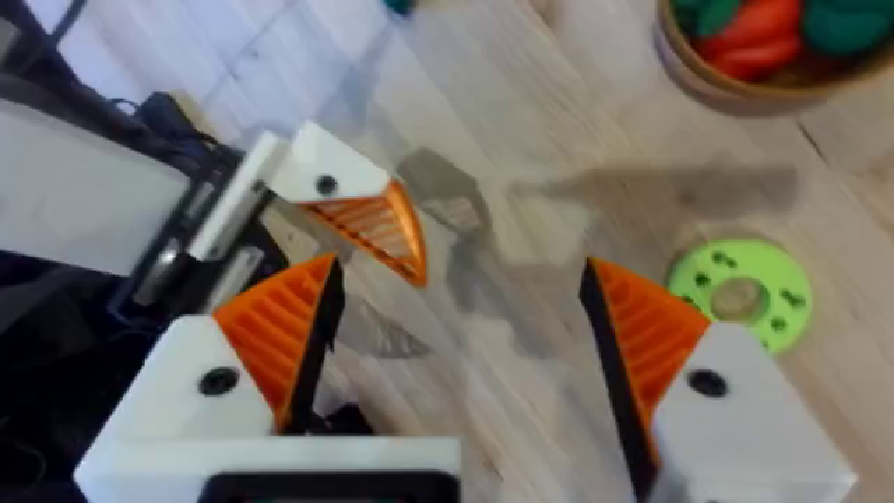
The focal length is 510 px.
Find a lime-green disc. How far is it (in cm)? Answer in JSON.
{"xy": [736, 277], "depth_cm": 36.6}
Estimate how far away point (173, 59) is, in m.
0.458
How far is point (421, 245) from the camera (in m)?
0.257
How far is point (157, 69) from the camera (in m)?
0.464
